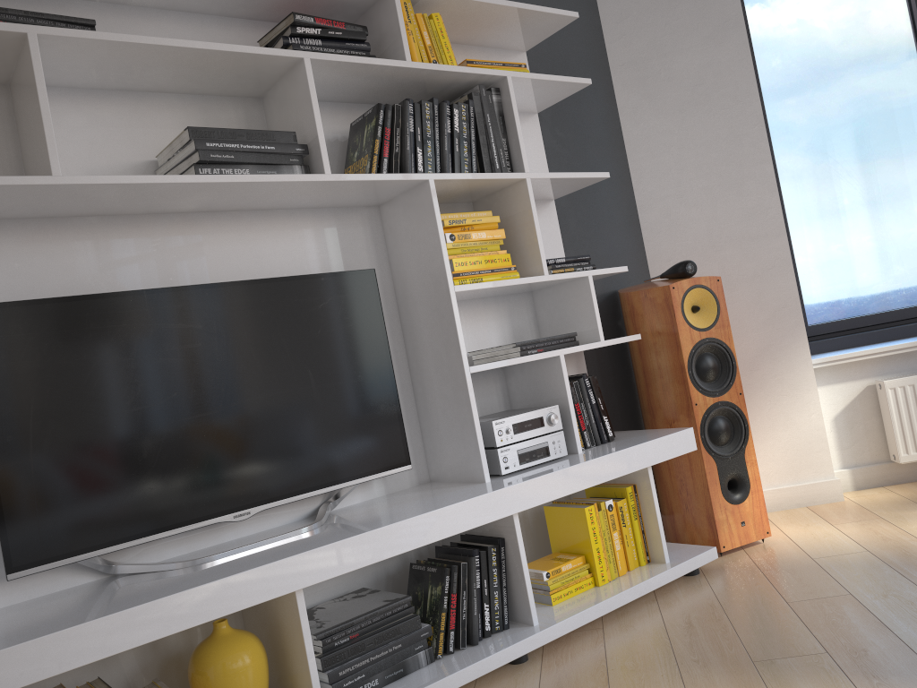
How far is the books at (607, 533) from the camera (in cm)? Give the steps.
Edges: (594, 497), (624, 574)
True span ≈ 28.1 cm
Span in the image = √((624 − 594)² + (574 − 497)²) = 83 px
Focal length ≈ 790 px
Depth = focal length × true span ÷ span in the image = 790 × 28.1 ÷ 83 = 267.5 cm
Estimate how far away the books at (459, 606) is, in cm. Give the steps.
Edges: (445, 559), (463, 649)
True span ≈ 26.7 cm
Span in the image = √((463 − 445)² + (649 − 559)²) = 92 px
Depth = focal length × true span ÷ span in the image = 790 × 26.7 ÷ 92 = 229.3 cm
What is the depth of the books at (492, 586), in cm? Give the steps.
Edges: (460, 539), (503, 630)
True span ≈ 30.2 cm
Span in the image = √((503 − 460)² + (630 − 539)²) = 101 px
Depth = focal length × true span ÷ span in the image = 790 × 30.2 ÷ 101 = 236.2 cm
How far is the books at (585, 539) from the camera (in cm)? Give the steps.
Edges: (580, 498), (596, 585)
True span ≈ 29.5 cm
Span in the image = √((596 − 580)² + (585 − 498)²) = 88 px
Depth = focal length × true span ÷ span in the image = 790 × 29.5 ÷ 88 = 264.8 cm
